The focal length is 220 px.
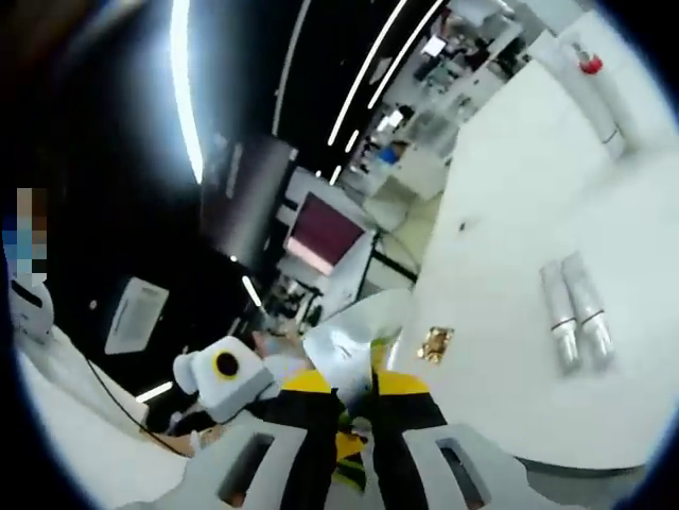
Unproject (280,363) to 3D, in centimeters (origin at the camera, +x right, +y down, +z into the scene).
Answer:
(-43.2, 57.9, 119.1)

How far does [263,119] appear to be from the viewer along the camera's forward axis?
8.258 feet

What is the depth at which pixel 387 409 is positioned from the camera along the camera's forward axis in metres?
0.069

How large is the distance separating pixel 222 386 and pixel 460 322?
13.25 inches

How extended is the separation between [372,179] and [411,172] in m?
0.737

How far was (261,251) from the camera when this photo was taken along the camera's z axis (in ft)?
2.623

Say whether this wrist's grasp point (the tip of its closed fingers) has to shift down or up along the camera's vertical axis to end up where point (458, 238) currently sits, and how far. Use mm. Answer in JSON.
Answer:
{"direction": "up", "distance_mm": 117}

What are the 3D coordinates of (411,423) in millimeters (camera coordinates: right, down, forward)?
(19, 53, 60)

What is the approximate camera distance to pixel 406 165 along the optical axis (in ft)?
8.369

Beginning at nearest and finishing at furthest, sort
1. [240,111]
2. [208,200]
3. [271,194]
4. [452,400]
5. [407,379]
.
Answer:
1. [407,379]
2. [452,400]
3. [271,194]
4. [208,200]
5. [240,111]

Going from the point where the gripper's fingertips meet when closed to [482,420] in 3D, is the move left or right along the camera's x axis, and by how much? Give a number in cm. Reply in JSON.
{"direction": "right", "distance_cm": 13.7}

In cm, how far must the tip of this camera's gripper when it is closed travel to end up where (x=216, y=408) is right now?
14.1

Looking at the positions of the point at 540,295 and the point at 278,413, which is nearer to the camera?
the point at 278,413

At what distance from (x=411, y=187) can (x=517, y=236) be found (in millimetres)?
2767

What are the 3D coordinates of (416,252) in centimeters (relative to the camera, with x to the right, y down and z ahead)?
(73.4, -15.7, 256.7)

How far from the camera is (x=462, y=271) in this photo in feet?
1.306

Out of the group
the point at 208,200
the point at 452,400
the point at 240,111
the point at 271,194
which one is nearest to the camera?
the point at 452,400

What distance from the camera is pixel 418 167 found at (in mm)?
2509

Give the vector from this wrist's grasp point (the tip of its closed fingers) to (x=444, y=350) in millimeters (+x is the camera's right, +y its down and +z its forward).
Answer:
(135, 81, 198)

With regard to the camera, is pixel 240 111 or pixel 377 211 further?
pixel 377 211

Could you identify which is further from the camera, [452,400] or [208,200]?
[208,200]

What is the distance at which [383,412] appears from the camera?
6.7 centimetres

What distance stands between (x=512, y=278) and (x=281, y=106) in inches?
139.70

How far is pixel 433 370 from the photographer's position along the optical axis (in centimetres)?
32.0

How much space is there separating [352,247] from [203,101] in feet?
7.553

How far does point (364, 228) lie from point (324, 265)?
273 millimetres

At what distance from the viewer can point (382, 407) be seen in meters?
0.070
